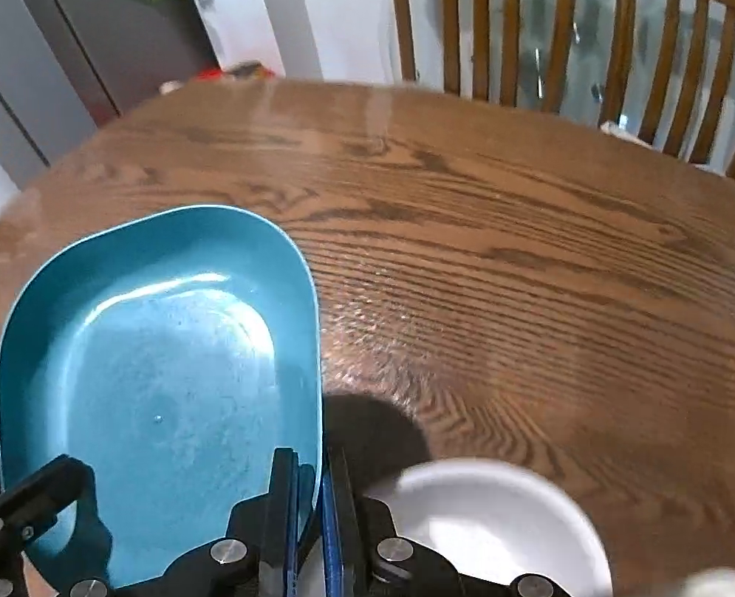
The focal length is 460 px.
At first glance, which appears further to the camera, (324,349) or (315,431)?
(324,349)

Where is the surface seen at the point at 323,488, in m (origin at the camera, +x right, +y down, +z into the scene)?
(-0.011, 0.048, 0.109)

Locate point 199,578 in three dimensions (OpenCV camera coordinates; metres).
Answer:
(-0.030, 0.051, 0.068)

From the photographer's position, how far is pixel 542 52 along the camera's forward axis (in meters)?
0.929

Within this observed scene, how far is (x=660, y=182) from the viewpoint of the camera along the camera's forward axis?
11.63 inches

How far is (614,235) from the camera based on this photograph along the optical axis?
27.0cm

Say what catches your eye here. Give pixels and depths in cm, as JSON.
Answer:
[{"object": "white bowl", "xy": [502, 526], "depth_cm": 16.3}]

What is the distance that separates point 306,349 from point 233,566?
7.9 centimetres

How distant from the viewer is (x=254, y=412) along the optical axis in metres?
0.143

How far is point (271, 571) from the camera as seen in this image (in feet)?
0.248

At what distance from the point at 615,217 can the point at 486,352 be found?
0.146 metres

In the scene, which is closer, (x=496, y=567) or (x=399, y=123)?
(x=496, y=567)

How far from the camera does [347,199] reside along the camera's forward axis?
0.308m

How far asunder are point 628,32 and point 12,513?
1.035 meters

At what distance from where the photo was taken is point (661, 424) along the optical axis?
0.657 ft

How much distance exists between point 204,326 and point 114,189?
281 millimetres

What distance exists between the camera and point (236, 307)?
6.38 inches

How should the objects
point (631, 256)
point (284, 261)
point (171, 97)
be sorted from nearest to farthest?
1. point (284, 261)
2. point (631, 256)
3. point (171, 97)
